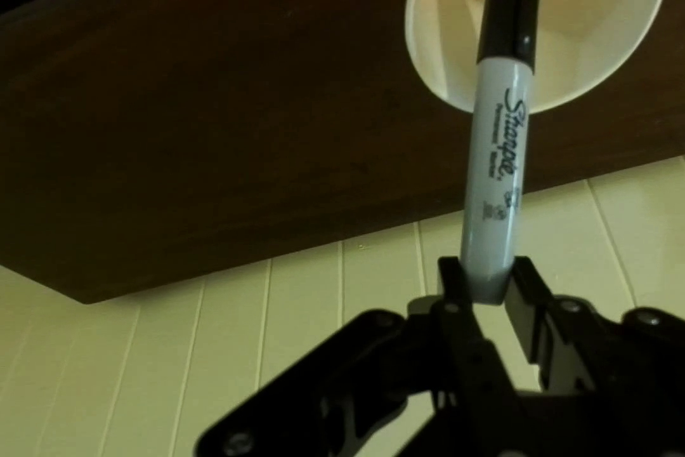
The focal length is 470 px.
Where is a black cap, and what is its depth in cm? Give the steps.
Position in the image: (498, 42)
Edges: (481, 31), (535, 35)
Apparent span = √((535 − 481)² + (35 − 31)²) = 54 px
Real span ≈ 1.8 cm
Distance = focal length × real span ÷ apparent span = 470 × 1.8 ÷ 54 = 15.7 cm
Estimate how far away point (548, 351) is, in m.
0.129
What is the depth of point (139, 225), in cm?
41.6
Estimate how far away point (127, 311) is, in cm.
52.5
